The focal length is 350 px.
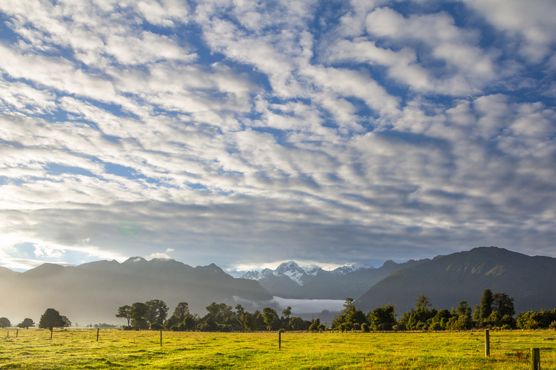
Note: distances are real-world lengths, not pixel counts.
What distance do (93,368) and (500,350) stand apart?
44970 millimetres

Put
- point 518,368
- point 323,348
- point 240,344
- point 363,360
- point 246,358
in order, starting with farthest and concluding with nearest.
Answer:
1. point 240,344
2. point 323,348
3. point 246,358
4. point 363,360
5. point 518,368

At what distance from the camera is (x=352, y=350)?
4822 cm

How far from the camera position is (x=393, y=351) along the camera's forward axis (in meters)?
44.5

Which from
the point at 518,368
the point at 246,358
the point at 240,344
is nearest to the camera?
the point at 518,368

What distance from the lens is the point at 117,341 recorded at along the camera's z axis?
7050 cm

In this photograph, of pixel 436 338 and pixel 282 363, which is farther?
pixel 436 338

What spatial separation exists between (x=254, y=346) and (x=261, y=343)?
354 inches

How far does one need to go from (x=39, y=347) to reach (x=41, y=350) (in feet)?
21.0

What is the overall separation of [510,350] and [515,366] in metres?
13.1

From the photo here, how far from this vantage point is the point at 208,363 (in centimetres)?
3788

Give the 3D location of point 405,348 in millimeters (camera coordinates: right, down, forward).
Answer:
(17852, 23003, 48500)

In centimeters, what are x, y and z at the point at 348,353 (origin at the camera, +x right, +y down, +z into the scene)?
(887, 2105, 4325)

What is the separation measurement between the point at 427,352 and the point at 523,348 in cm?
1096

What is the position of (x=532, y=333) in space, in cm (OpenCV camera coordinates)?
(4718, 2758, 6400)

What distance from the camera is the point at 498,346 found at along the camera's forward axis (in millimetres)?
40750

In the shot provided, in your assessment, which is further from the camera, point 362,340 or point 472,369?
point 362,340

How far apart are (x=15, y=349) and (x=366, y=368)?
53.2 metres

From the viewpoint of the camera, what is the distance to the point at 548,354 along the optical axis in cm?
3434

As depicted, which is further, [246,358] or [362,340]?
[362,340]

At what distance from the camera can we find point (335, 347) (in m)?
54.4

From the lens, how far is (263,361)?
3919 cm

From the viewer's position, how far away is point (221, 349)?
53000 mm
